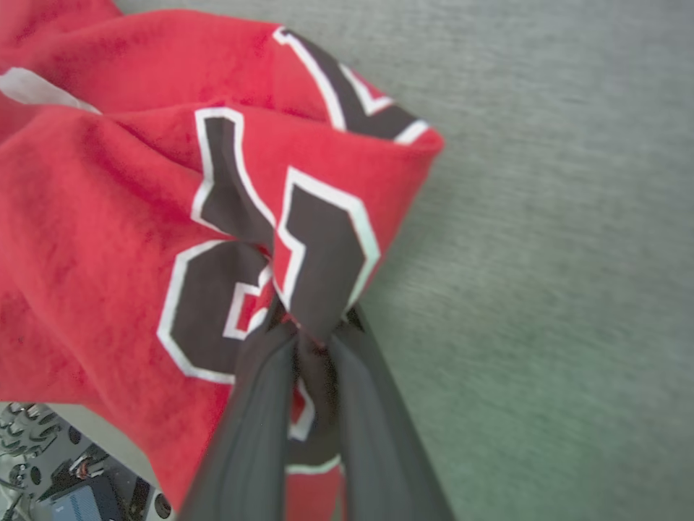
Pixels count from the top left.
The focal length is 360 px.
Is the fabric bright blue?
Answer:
No, the fabric is red with black-and-white markings.
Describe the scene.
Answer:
A dark gripper is at a bunched red fabric item with black markings outlined in white. The fabric lies on a plain grayish surface. Some metal hardware and wiring show in the lower left corner.
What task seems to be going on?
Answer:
Handling cloth, perhaps folding it
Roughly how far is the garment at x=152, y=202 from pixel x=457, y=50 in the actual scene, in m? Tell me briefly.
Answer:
Just about 0.102 m.
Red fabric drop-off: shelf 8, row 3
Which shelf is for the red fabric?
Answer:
The red fabric goes on shelf 8.
